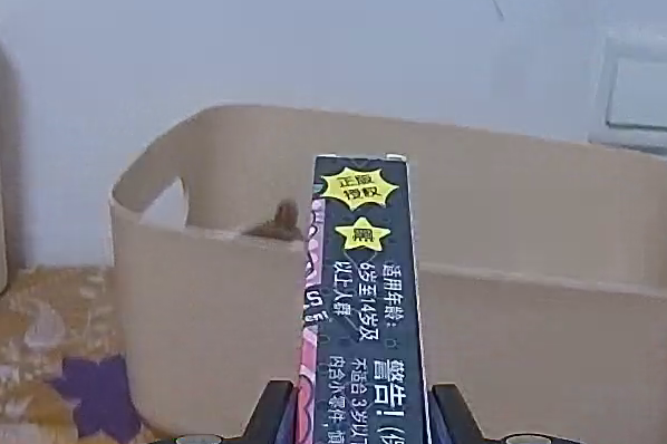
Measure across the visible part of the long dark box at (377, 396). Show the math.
Actual size ≈ 2.1 cm
Edge pixels: (298, 396), (424, 396)
Apparent size = 424 - 298 = 126 px
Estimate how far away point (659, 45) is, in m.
0.601
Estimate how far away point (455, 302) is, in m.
0.315
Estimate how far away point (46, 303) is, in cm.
48.5
